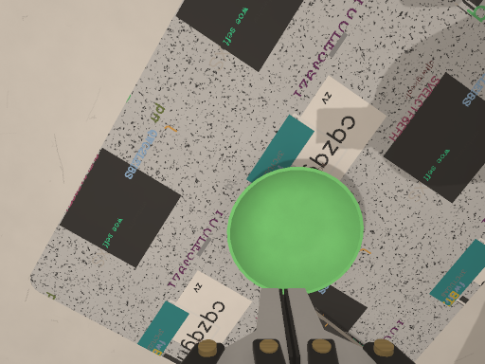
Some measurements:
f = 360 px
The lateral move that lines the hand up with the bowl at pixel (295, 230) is 3.5 centimetres right.
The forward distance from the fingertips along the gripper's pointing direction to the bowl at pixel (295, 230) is 23.7 centimetres.
